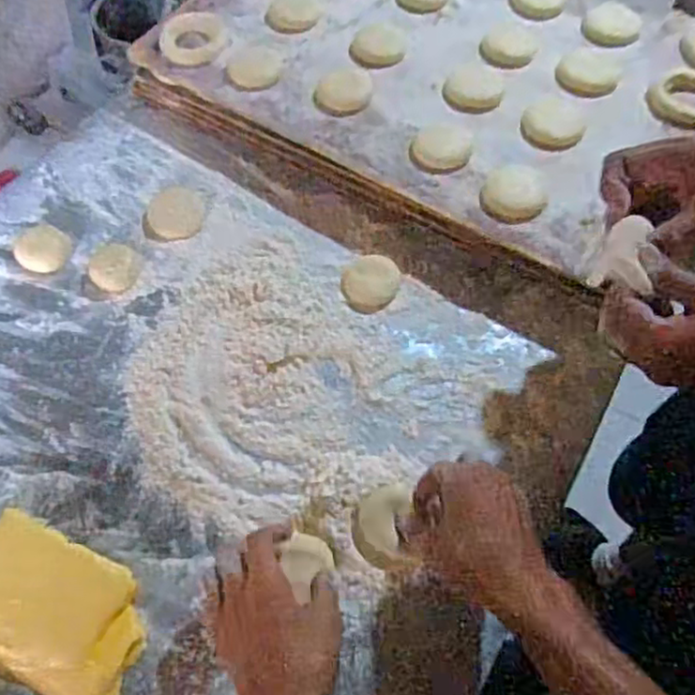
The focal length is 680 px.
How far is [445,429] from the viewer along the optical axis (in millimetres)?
612

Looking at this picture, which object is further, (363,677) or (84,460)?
(84,460)

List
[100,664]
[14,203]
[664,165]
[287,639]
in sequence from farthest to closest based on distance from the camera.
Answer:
1. [14,203]
2. [664,165]
3. [100,664]
4. [287,639]

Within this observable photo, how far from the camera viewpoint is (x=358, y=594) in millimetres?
529

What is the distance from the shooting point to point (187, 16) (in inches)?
31.34

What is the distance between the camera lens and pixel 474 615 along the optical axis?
50.6 centimetres

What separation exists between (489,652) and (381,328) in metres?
0.298

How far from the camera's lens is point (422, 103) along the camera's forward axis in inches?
29.94

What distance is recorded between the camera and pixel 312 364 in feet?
2.082

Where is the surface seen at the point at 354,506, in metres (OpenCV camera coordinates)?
(0.004, 0.127, 0.549)

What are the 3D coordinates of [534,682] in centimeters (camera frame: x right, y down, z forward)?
(12.4, 22.6, 46.9)

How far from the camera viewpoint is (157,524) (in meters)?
0.545

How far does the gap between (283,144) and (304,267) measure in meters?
0.139

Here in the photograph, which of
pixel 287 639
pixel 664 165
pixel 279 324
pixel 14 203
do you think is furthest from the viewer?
pixel 14 203

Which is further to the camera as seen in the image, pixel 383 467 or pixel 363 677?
pixel 383 467

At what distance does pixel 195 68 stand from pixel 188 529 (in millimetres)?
517

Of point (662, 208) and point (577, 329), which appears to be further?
point (577, 329)

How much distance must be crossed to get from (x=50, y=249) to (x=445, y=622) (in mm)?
508

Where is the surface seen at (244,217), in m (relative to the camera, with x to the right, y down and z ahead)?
(-0.110, -0.136, 0.716)

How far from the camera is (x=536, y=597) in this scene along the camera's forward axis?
492mm

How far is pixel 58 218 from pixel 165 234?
0.118 m

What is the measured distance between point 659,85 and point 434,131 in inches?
10.09

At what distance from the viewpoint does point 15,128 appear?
195.1cm
